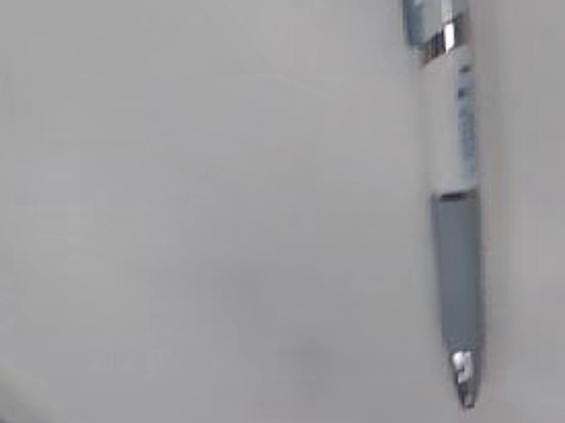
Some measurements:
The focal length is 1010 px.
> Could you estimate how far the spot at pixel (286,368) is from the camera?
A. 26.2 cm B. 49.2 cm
A.
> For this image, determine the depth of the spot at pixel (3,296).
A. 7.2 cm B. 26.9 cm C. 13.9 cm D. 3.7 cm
B.
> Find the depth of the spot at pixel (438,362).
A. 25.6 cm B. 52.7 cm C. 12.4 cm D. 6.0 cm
A.
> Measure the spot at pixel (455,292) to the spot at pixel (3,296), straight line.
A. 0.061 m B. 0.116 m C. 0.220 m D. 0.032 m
B.
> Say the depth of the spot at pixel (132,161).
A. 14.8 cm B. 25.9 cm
B.
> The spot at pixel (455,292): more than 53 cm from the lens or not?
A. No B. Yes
A.
